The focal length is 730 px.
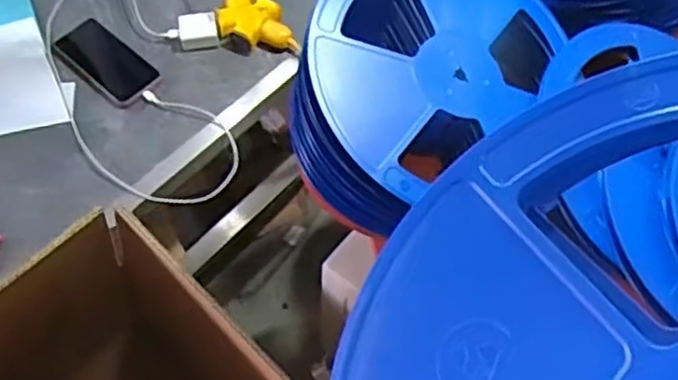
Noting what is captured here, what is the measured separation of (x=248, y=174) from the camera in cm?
132.9

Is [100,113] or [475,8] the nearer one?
[475,8]

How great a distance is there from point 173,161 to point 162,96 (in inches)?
4.03

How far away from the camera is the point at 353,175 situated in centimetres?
70.7

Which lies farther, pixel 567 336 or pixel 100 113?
pixel 100 113

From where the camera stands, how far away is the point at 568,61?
0.81m

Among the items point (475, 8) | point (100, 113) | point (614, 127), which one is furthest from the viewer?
point (100, 113)

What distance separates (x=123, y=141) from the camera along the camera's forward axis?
95.2 centimetres

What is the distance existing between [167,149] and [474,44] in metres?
0.42

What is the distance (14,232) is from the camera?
0.88 m

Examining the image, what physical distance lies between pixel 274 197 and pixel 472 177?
104.9cm

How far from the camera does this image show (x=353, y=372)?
0.32 meters

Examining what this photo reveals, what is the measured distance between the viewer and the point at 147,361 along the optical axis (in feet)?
3.53

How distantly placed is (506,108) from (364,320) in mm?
487

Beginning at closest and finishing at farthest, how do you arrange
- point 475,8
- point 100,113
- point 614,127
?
point 614,127
point 475,8
point 100,113

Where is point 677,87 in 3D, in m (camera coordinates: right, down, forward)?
(0.140, -0.042, 0.305)

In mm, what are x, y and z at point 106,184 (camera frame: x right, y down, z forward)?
(-290, -7, 915)

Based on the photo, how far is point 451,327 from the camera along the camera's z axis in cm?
32.2

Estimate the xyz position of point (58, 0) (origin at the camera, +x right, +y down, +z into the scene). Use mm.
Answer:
(-413, -279, 1074)

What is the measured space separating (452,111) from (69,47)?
0.58 metres

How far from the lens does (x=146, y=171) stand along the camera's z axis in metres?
0.93

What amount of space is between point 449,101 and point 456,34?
85 millimetres
